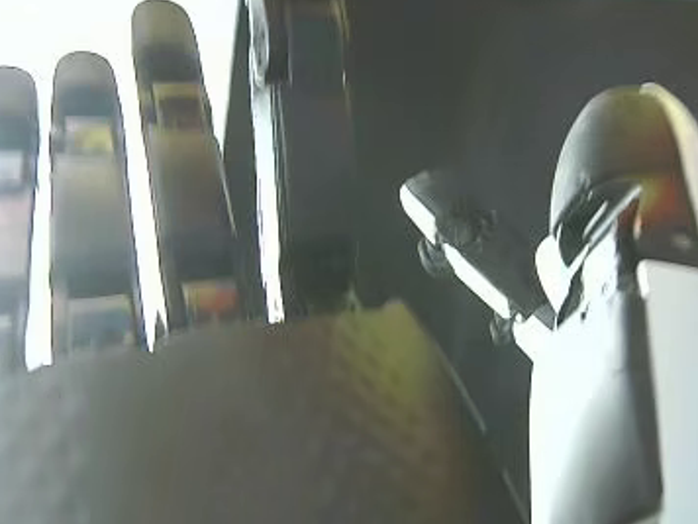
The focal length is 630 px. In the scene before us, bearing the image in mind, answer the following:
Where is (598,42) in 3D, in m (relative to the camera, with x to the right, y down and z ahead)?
(0.279, -0.245, 0.695)

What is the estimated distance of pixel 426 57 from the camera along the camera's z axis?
29.43 inches

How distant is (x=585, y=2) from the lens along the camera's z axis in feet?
2.254

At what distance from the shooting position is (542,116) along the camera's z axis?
72.9 cm

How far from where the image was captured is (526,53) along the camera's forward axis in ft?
2.355

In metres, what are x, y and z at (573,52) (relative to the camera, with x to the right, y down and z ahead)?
(0.253, -0.236, 0.704)

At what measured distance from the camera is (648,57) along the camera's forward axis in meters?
0.687

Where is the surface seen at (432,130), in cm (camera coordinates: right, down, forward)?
(10.0, -15.8, 75.6)

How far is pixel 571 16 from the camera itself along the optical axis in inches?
27.36

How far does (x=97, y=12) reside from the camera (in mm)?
424

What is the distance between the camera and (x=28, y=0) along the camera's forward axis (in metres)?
0.391

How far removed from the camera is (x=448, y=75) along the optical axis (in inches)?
29.34
